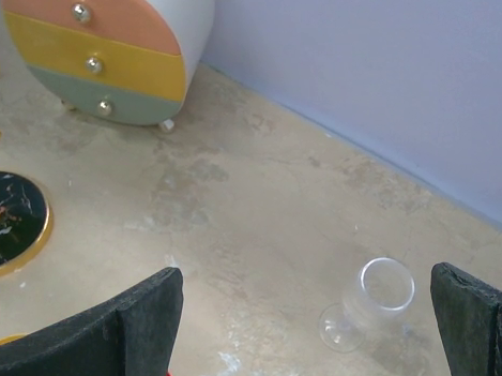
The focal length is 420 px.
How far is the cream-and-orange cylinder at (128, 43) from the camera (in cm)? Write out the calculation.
True size ≈ 24.5 cm
Edges: (14, 43), (204, 43)
Size in the image = 204 - 14 = 190 px
Distance from the camera = focal length × true size / size in the image = 420 × 24.5 / 190 = 54.2 cm
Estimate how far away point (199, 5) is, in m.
0.584
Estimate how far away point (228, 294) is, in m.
0.581
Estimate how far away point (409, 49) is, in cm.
60.5
